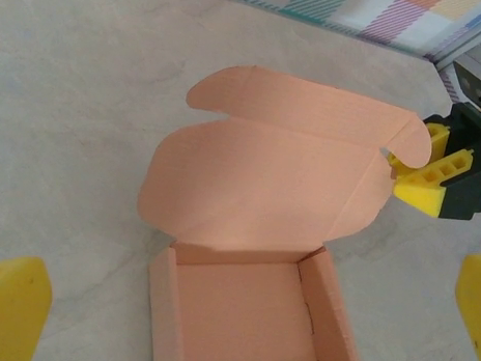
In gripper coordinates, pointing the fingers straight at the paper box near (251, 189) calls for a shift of 1 mm to the right and 96 mm down.
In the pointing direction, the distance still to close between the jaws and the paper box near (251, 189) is 172 mm.
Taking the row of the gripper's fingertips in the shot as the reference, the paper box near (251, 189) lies above it.
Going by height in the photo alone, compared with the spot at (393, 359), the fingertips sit higher.
